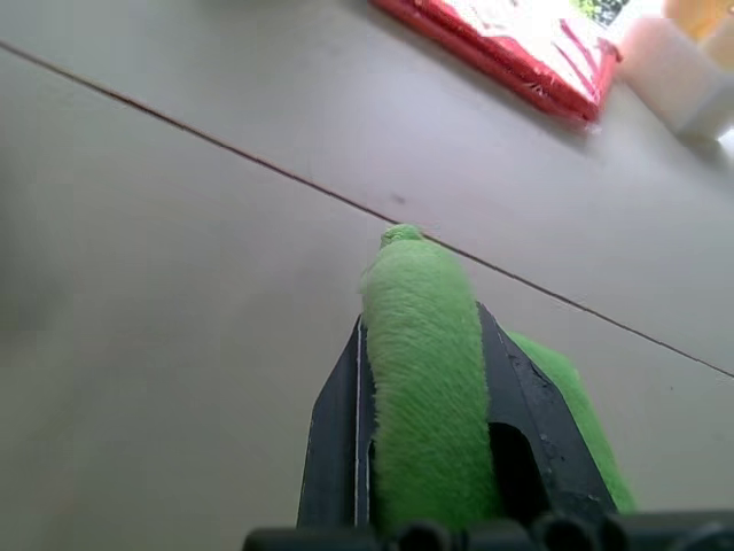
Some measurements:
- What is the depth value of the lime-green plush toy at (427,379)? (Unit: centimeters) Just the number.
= 6.3
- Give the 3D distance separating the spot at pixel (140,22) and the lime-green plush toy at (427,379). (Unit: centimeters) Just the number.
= 23.0
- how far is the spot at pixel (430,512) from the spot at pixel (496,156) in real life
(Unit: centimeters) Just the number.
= 26.0
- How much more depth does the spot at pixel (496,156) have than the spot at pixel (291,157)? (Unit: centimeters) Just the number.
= 7.9
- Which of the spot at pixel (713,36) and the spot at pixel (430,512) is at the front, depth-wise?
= spot at pixel (430,512)
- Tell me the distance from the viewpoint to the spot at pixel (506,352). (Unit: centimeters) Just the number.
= 7.1
